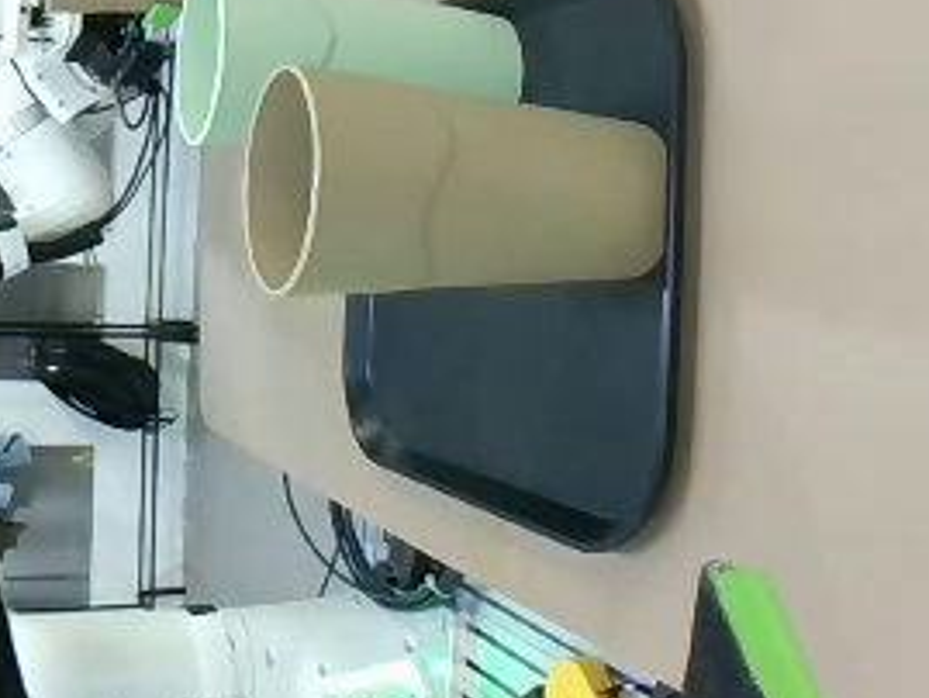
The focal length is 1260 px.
the tan cup located at column 378, row 184 long side - 6.6 inches
width of the tan cup located at column 378, row 184 - 2.7 inches
straight-line distance the mint cup located at column 246, row 22 to the tan cup located at column 378, row 184 - 5.8 inches
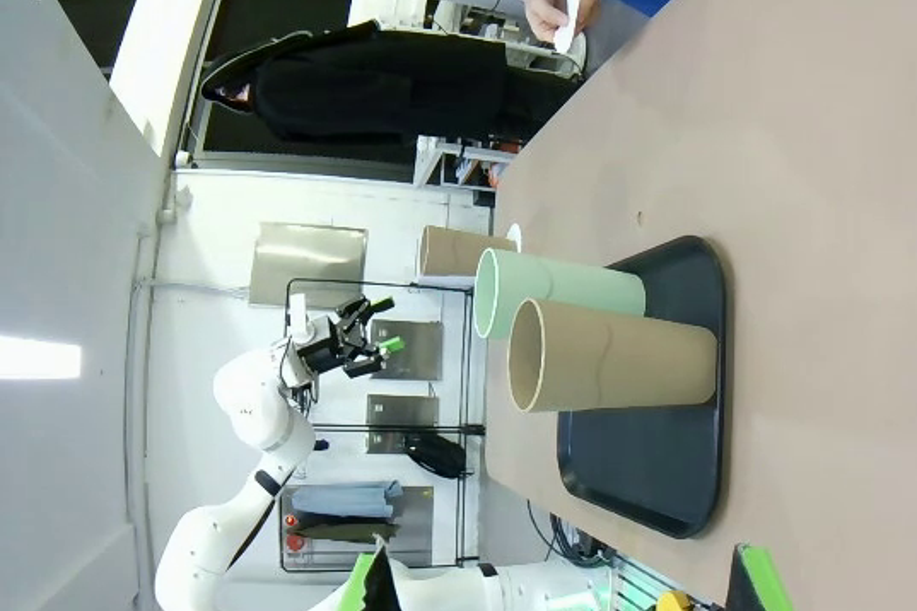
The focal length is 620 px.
straight-line distance the mint cup located at column 509, row 277 to the tan cup located at column 574, row 357 - 5.8 inches
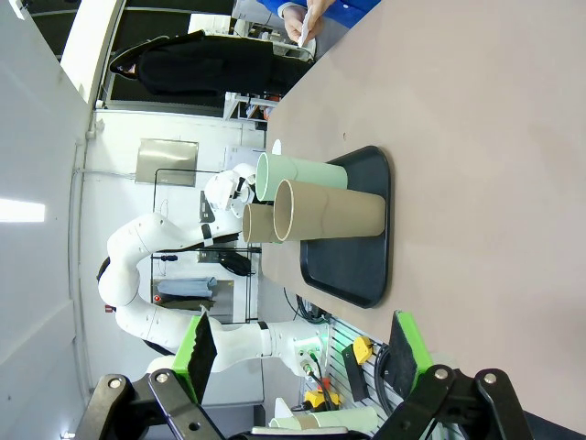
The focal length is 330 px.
straight-line distance the mint cup located at column 276, row 169 to the tray located at column 346, row 268 - 8.7 inches
